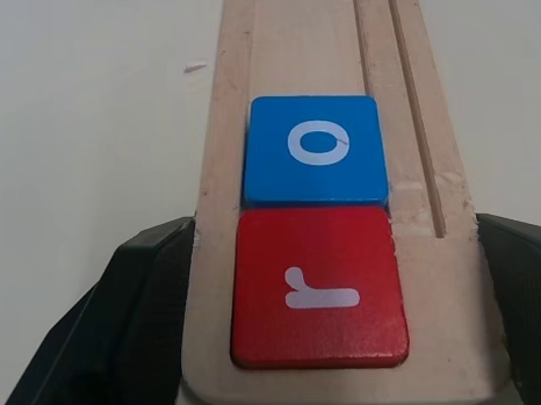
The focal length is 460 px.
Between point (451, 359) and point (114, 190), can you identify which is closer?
point (451, 359)

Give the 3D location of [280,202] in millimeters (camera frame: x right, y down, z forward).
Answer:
(2, 0, 91)

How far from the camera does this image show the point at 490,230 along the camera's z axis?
9.0 centimetres

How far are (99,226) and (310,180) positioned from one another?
2.15 inches

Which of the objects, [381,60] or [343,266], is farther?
[381,60]

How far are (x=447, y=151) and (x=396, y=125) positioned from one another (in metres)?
0.01

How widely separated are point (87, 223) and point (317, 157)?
0.06m

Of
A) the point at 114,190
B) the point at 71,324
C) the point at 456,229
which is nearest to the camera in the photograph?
the point at 71,324

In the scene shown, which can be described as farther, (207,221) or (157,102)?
(157,102)

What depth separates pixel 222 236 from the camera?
9.4 cm

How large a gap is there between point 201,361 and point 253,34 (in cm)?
9.1

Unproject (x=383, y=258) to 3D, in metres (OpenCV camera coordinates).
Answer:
(0.021, 0.011, 0.085)

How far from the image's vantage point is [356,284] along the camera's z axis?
8.2 cm

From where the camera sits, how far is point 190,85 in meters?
0.14

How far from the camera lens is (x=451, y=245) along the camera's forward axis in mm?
90

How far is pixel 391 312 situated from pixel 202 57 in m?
0.10

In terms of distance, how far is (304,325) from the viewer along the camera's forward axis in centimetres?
7.8

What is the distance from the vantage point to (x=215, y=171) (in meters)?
0.10

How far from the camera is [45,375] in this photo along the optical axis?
6.3cm

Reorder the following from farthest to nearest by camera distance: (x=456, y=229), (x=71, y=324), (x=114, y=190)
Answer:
(x=114, y=190) → (x=456, y=229) → (x=71, y=324)

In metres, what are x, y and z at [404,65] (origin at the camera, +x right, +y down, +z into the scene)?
(0.037, -0.037, 0.121)

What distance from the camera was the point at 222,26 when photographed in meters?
0.13
